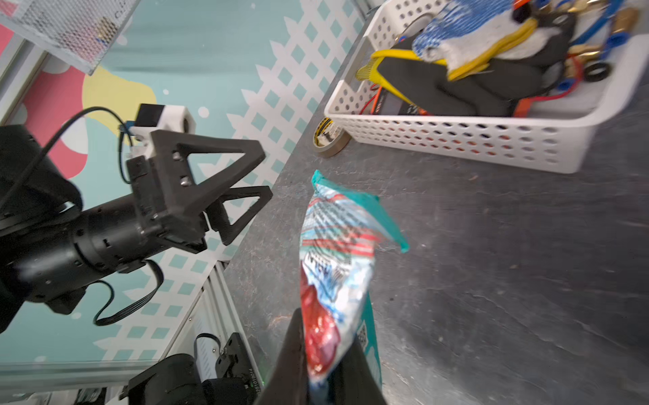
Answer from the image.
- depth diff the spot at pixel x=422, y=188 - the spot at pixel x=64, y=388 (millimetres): -134
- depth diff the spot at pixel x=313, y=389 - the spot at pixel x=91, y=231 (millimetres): -119
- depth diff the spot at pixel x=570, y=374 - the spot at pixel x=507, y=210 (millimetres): -62
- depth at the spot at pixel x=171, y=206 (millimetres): 155
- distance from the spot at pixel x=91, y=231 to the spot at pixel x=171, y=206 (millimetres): 85
